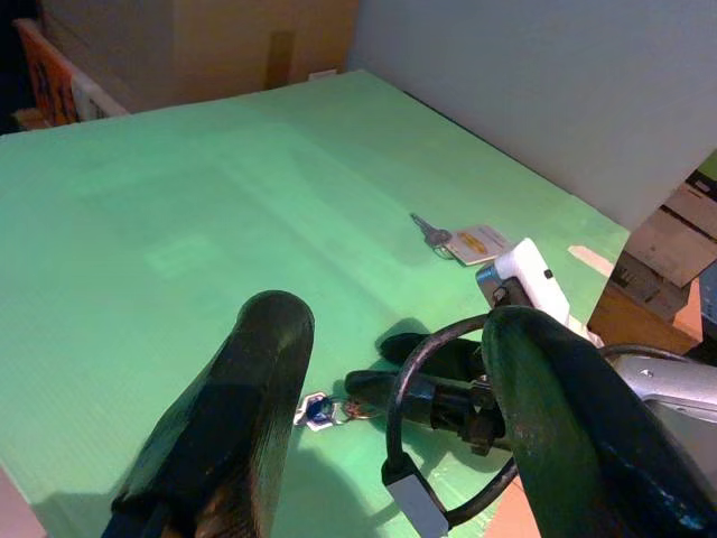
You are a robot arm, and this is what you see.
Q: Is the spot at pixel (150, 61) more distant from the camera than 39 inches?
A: no
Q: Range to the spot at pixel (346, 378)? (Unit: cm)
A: It's 27.2 centimeters away.
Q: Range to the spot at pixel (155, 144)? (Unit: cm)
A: That's 41.1 centimeters.
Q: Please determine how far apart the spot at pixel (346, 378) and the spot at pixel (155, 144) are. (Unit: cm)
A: Looks like 29.4 centimeters.
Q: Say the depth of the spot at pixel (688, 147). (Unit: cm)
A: Its depth is about 53.2 centimeters.
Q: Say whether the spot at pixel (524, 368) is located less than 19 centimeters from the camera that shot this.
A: yes
